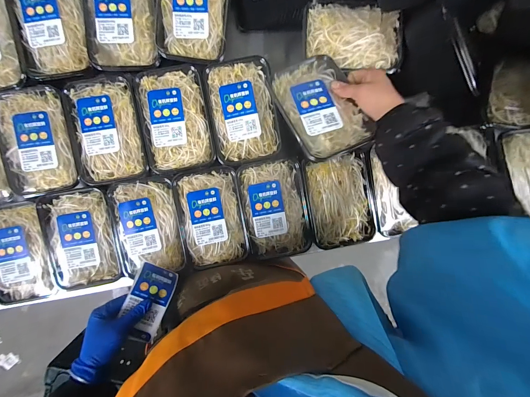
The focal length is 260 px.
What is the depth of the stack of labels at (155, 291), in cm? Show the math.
Endpoints: (161, 267), (133, 337)
Physical span ≈ 12.1 cm
Span in the image = √((161 - 133)² + (337 - 267)²) = 75 px
Depth = focal length · physical span / span in the image = 260 · 12.1 / 75 = 41.9 cm
